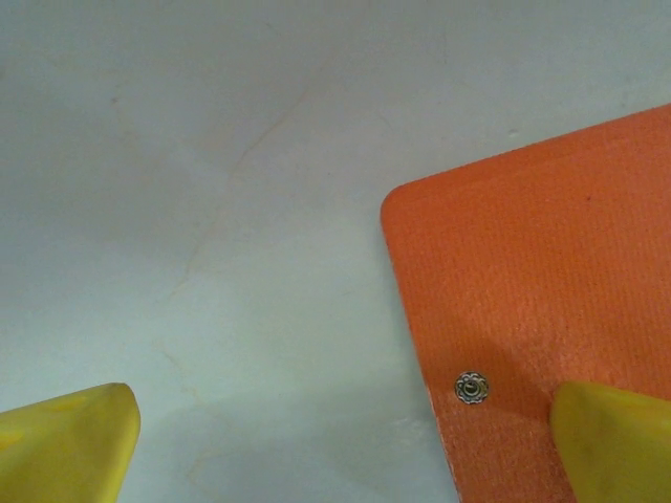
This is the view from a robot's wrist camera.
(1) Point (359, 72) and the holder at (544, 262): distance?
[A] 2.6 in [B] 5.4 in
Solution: A
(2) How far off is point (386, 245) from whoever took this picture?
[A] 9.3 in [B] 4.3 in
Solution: B
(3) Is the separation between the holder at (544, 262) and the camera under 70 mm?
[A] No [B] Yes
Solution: A
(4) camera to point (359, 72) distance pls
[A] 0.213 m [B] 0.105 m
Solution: B
